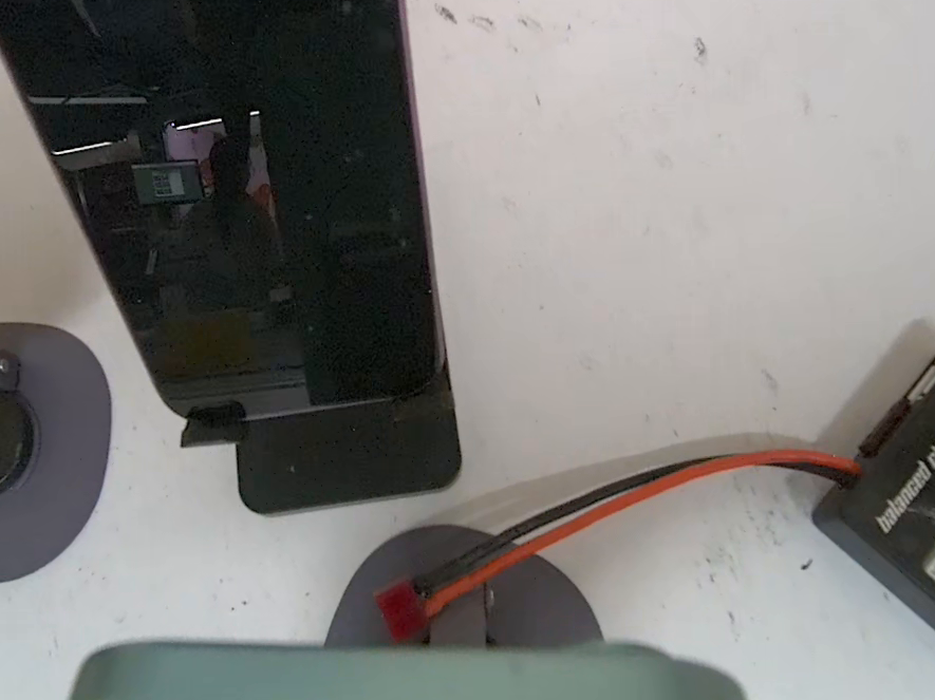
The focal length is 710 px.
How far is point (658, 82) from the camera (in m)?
0.250
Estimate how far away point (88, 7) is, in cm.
11.8
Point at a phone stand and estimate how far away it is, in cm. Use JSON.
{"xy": [548, 604], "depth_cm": 20.9}
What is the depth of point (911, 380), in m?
0.218
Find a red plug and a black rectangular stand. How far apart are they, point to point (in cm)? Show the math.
Red plug: at (396, 613), depth ≈ 19.3 cm
Black rectangular stand: at (347, 455), depth ≈ 22.2 cm
Difference in the image plane ≈ 4.1 cm
Depth difference = 22.2 - 19.3 = 2.9 cm
Straight-line distance = √(difference in the image plane² + depth difference²) = √(4.1² + 2.9²) = 5.0 cm
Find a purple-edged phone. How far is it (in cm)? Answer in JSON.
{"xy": [235, 95], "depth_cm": 12.9}
